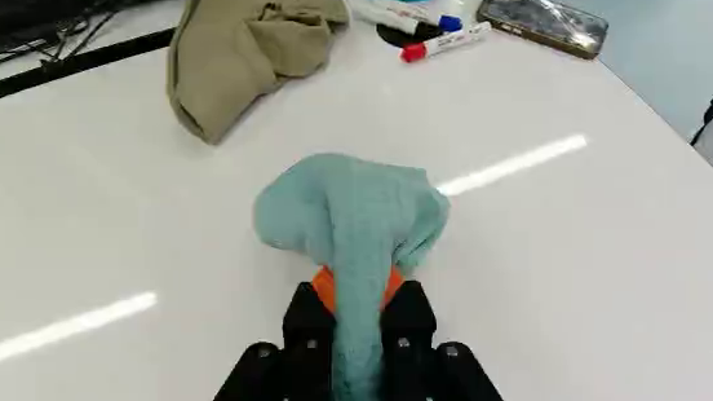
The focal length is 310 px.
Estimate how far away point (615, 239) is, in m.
0.281
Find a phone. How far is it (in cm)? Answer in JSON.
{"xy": [552, 23], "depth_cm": 39.5}
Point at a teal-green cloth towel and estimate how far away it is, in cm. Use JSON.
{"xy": [362, 217], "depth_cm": 13.3}
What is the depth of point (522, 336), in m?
0.247
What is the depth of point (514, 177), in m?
0.310
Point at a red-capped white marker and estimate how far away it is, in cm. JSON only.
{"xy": [425, 49], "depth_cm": 37.5}
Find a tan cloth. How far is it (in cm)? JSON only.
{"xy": [253, 32], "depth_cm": 34.6}
